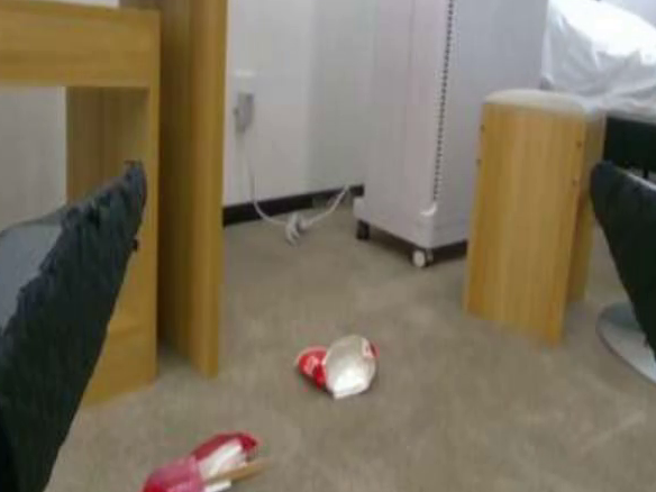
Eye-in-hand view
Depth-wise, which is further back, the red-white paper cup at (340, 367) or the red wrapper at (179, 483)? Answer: The red-white paper cup.
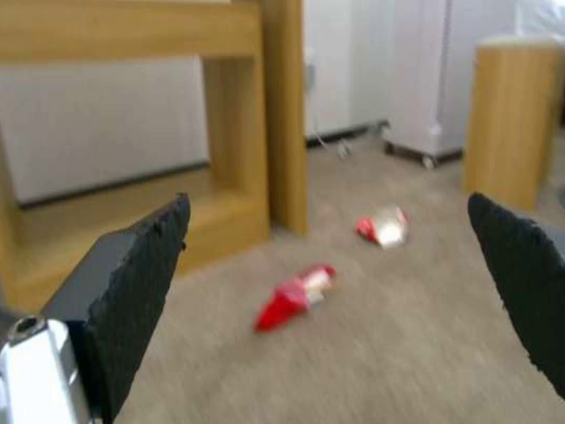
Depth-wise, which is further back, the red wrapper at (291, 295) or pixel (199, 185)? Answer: Pixel (199, 185).
